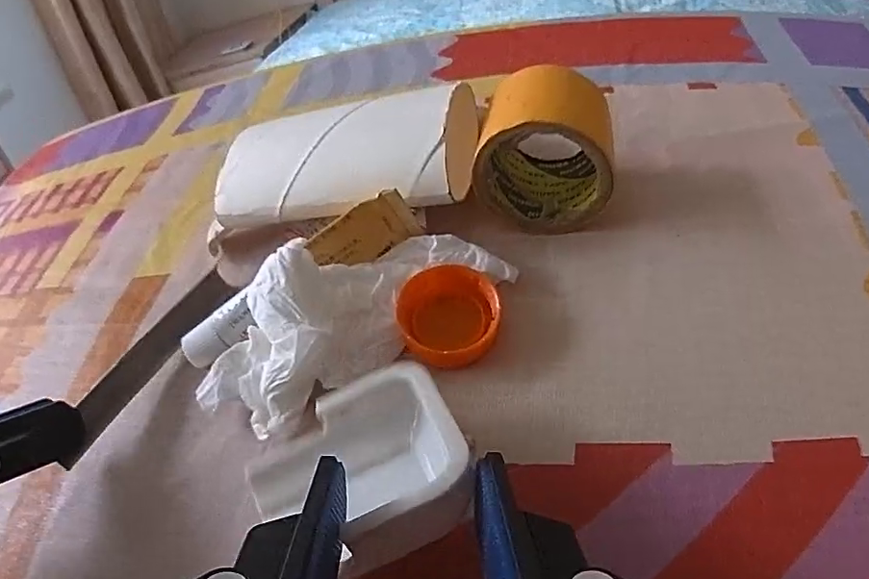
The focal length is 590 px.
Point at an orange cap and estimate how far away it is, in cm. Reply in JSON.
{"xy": [448, 316], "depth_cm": 17.7}
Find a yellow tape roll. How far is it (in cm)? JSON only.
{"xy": [548, 151], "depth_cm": 23.2}
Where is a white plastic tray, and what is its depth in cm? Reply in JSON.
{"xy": [394, 444], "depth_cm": 14.7}
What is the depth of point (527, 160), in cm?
21.5
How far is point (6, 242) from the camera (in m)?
0.348
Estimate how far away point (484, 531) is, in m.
0.106
